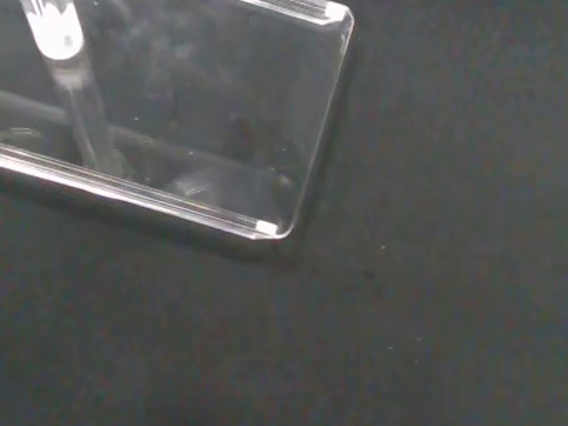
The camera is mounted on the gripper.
- Estimate the distance between the camera and the spot at pixel (x=330, y=153).
- Approx. 0.305 m
- Estimate the distance between the camera and the spot at pixel (x=218, y=255).
- Approx. 0.289 m
- Estimate the distance between the camera and the spot at pixel (x=319, y=116).
- Approx. 0.307 m
- Estimate the distance between the camera and the spot at pixel (x=4, y=139).
- Approx. 0.294 m
- Estimate the distance between the camera and the spot at pixel (x=542, y=243).
- Approx. 0.301 m
